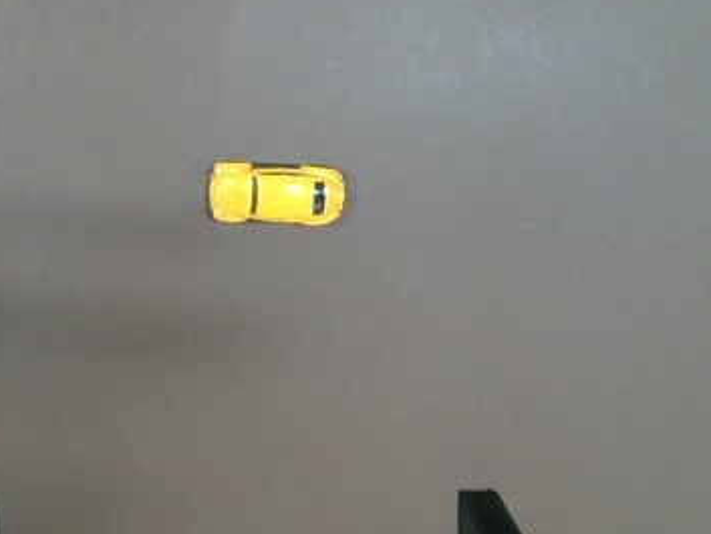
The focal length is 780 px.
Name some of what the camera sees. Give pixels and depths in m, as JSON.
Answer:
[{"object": "car", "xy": [274, 194], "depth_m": 0.581}]

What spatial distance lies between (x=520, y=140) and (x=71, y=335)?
0.396 metres

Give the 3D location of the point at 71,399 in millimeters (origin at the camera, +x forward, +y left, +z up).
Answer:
(640, 238, -111)

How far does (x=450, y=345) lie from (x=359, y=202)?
0.456ft

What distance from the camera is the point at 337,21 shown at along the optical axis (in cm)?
59.4

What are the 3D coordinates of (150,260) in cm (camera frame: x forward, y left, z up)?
(62.2, 16.7, 0.5)

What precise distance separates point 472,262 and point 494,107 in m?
0.124

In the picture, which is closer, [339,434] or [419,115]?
[419,115]

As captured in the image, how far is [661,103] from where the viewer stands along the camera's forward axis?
0.622 m

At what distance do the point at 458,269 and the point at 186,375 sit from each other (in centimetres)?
23.9

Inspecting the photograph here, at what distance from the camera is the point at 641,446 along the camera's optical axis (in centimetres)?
67.6

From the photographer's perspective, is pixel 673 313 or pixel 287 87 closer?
pixel 287 87

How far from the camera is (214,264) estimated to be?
0.626 meters

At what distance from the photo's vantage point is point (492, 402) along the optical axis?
0.661 metres

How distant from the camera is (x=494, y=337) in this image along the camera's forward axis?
65.1 cm

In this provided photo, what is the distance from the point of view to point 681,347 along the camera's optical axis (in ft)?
2.170

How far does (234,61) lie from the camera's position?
1.953 feet
